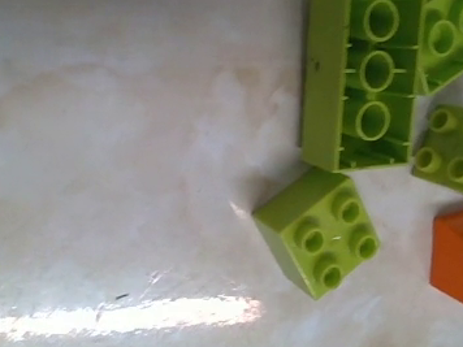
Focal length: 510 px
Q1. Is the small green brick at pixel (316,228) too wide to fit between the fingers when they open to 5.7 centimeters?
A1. nope

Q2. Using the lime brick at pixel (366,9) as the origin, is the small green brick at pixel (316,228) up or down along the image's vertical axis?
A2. down

